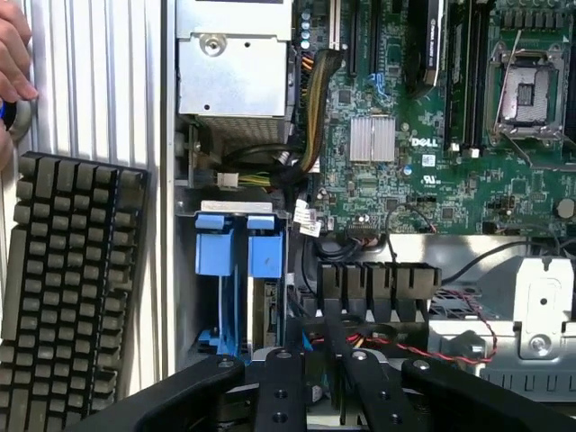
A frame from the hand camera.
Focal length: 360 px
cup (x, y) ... no cup in view
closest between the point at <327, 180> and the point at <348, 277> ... the point at <348, 277>
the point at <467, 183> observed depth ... 14.3 inches
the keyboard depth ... 13.8 inches
